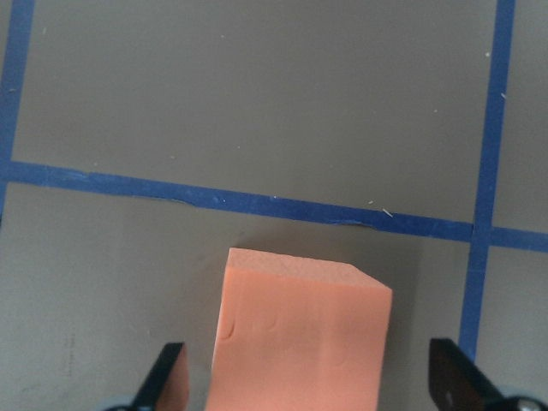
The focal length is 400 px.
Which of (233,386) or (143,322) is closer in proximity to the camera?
(233,386)

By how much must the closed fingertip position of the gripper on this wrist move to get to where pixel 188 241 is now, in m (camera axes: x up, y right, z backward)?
(0.041, -0.053, -0.029)

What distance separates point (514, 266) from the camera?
0.202 metres

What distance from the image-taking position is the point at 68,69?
0.186 m

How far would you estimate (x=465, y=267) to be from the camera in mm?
200

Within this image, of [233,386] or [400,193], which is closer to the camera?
[233,386]

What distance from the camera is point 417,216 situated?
7.78 inches

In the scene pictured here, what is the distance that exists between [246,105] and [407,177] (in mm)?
87

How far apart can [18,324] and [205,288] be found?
0.286ft

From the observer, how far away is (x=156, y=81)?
0.188 meters

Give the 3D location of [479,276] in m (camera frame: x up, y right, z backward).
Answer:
(-0.035, 0.103, -0.200)

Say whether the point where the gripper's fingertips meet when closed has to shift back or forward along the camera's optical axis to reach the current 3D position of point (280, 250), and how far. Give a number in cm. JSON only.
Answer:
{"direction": "forward", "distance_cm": 3.2}

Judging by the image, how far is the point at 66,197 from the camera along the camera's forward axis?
0.185 metres

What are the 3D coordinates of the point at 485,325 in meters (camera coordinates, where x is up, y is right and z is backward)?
(-0.060, 0.106, -0.200)

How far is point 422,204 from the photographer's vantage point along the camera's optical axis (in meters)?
0.198

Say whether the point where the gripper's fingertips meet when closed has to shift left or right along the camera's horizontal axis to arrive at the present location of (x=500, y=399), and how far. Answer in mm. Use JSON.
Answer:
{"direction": "right", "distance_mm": 50}

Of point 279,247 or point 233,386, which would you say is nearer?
point 233,386

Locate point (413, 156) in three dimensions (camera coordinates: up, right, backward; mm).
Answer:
(25, 69, -198)

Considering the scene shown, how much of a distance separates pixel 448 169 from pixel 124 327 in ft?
0.575

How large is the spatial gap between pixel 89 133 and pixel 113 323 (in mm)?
90

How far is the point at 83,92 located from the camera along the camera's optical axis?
0.610 ft

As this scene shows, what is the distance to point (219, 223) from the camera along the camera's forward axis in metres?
0.190

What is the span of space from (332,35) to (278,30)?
2.7 centimetres

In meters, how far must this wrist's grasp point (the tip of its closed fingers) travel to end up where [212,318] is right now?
0.052
